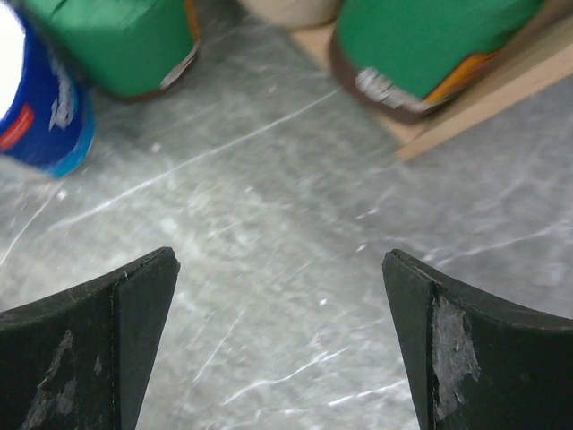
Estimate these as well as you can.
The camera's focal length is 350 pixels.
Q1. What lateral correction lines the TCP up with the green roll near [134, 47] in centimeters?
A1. left 11.6 centimetres

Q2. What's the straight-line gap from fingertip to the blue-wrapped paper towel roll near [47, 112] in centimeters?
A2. 22.2 centimetres

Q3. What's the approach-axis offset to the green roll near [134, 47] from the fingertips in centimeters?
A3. 17.9 centimetres

